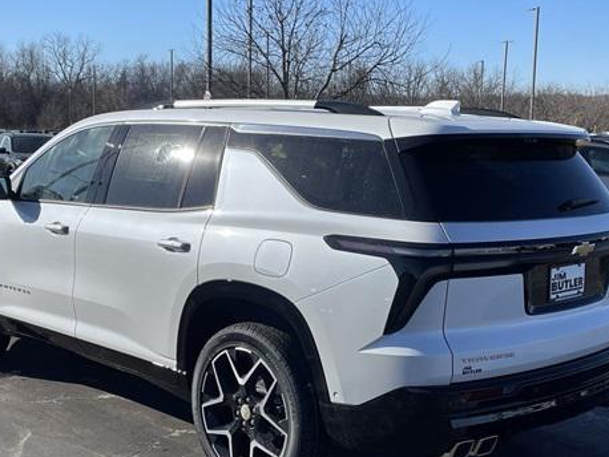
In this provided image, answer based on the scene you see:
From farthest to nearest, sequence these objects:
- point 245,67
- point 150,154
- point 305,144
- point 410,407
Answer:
point 245,67 → point 150,154 → point 305,144 → point 410,407

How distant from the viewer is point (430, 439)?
3.22 metres

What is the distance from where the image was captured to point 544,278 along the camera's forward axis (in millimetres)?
3469

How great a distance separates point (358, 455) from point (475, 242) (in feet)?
5.71

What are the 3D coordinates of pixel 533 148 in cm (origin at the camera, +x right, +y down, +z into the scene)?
(107, -37, 374)

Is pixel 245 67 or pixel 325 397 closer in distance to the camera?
pixel 325 397

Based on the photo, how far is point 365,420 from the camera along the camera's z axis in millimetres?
3269

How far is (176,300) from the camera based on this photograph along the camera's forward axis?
13.2ft

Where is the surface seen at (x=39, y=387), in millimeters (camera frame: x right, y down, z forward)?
(-1841, 1102, 5358)

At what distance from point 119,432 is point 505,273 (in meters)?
2.54

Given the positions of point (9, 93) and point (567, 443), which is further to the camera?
point (9, 93)

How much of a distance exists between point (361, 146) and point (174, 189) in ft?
3.92

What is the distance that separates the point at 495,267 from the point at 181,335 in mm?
1658

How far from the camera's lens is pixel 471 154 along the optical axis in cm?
348

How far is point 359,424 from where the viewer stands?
3289 mm

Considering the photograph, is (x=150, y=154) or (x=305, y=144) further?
(x=150, y=154)

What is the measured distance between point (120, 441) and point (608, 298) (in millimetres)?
2756

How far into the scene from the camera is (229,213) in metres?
3.84

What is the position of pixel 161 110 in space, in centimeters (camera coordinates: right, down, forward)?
(-85, -70, 466)

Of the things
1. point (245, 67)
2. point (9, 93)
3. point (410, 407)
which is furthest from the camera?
point (9, 93)

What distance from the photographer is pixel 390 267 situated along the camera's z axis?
3156 mm

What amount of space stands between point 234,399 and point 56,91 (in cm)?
7442

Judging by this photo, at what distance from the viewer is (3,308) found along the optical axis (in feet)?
17.4
